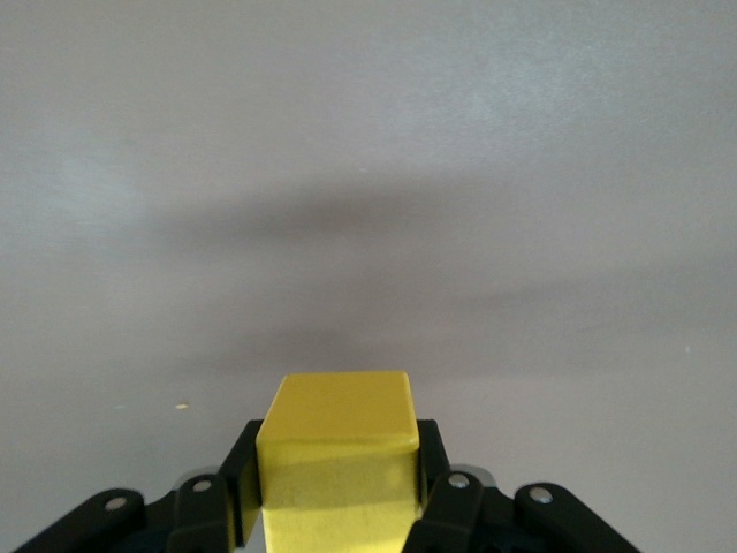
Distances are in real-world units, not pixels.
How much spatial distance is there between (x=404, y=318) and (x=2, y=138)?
261 mm

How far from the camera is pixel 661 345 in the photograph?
0.26 meters

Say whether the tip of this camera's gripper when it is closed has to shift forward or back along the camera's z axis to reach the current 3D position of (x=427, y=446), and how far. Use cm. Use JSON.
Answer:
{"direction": "back", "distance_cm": 2.9}

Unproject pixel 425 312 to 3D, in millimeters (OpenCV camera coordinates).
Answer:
(32, 20, 266)

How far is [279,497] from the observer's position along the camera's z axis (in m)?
0.14

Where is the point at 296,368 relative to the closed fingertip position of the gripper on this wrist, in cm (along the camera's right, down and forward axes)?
(-3.7, -0.2, 12.1)

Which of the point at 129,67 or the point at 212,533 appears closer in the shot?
the point at 212,533

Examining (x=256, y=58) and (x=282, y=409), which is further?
(x=256, y=58)

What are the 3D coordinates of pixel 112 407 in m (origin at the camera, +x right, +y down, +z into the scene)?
(-0.180, 0.089, 0.306)

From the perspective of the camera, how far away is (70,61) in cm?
24.6

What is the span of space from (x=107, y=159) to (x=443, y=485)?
0.846ft

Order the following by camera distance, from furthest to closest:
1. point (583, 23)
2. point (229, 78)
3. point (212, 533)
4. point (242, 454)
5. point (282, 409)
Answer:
point (229, 78) → point (583, 23) → point (282, 409) → point (242, 454) → point (212, 533)

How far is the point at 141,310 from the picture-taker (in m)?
0.28

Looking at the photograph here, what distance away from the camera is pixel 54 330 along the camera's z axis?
294 mm

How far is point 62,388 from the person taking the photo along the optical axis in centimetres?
30.6

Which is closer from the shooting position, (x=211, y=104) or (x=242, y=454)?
(x=242, y=454)

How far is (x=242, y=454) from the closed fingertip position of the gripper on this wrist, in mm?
43

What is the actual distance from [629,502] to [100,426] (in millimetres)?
363

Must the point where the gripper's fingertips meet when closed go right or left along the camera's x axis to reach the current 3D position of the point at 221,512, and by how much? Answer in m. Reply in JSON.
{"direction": "left", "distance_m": 0.024}

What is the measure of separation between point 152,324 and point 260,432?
0.18 metres

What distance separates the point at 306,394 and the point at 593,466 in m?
0.22

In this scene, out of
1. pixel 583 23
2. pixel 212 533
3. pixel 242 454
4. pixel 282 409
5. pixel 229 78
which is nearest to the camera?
pixel 212 533

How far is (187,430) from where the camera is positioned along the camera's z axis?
30.5 centimetres

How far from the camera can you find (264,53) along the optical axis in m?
0.24

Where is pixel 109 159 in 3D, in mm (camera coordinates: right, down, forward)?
(-153, -70, 259)

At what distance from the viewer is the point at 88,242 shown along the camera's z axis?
27.4 centimetres

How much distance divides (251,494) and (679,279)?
0.25 meters
